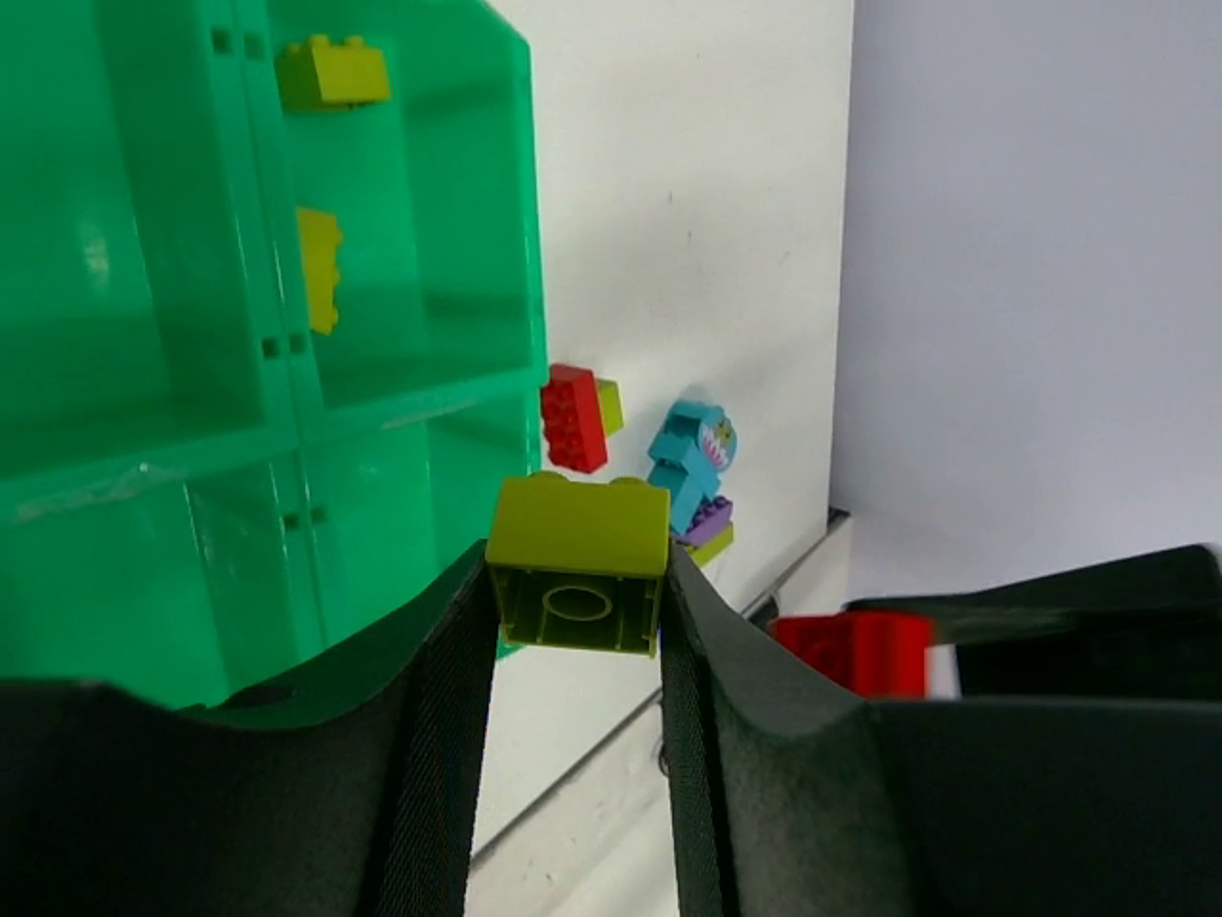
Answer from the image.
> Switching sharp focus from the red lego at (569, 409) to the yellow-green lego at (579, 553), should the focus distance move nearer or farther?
nearer
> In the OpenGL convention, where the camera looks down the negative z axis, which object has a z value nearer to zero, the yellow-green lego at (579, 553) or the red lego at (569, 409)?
the yellow-green lego
